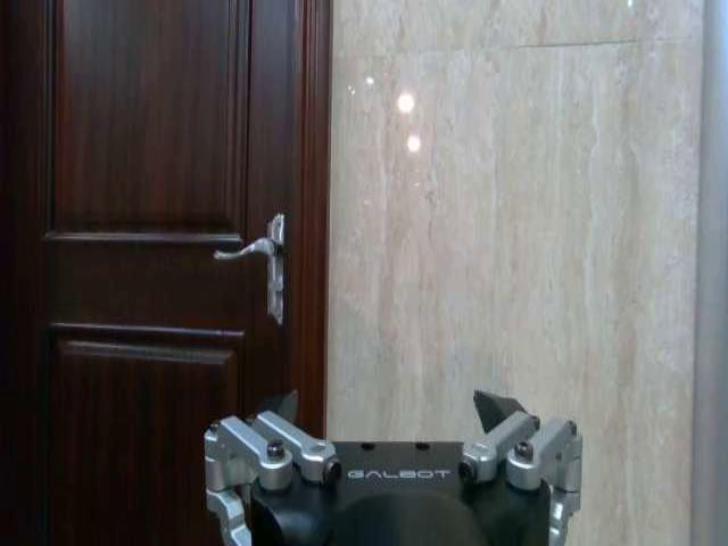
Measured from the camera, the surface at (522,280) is 53 cm away.
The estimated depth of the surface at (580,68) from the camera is 52 cm.
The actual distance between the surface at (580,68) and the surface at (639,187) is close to 15 cm.
